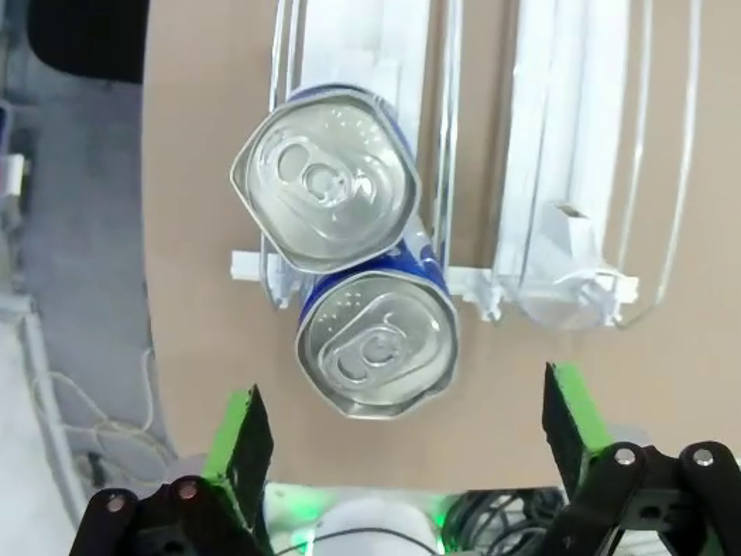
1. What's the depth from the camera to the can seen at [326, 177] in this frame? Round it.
Depth: 14 cm.
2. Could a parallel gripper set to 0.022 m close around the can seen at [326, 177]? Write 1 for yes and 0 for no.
0
